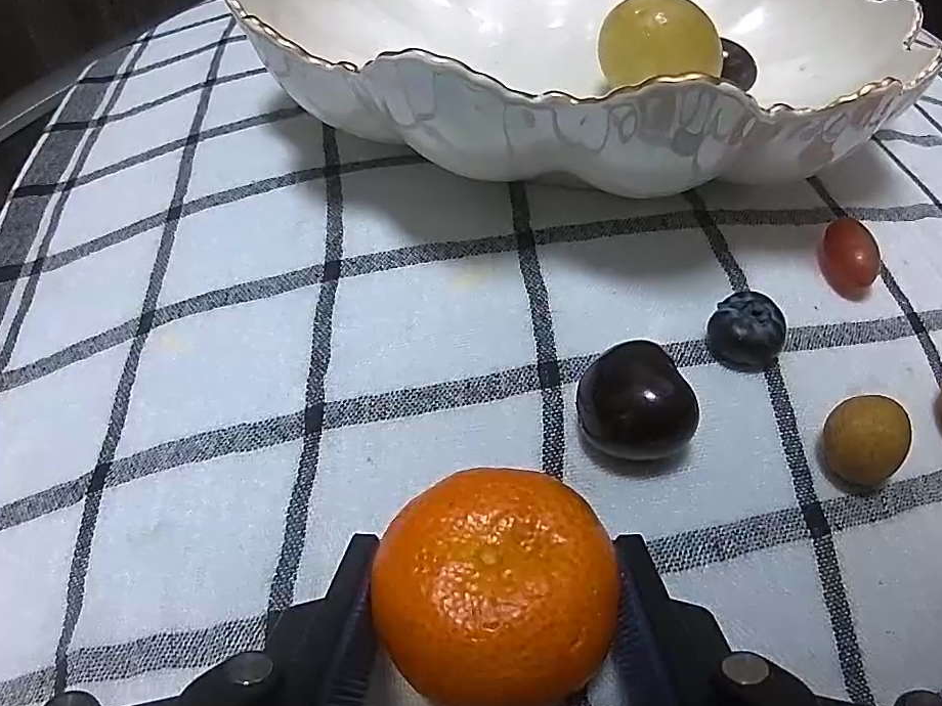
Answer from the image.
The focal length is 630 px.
[INFO] object width the dark fruit @ [636, 403]: 1 inch
[INFO] the yellow-green grape @ [653, 34] or the dark fruit @ [636, 403] in front: The dark fruit
[INFO] the mandarin @ [494, 574]/the checked cloth @ [232, 325] farther from lens: The checked cloth
[INFO] distance from the checked cloth @ [232, 325] to the yellow-green grape @ [653, 34]: 7 inches
